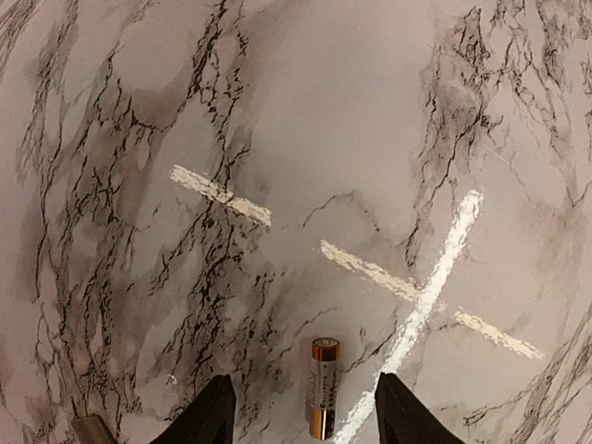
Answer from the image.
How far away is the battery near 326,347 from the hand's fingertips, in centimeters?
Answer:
roughly 1.9 centimeters
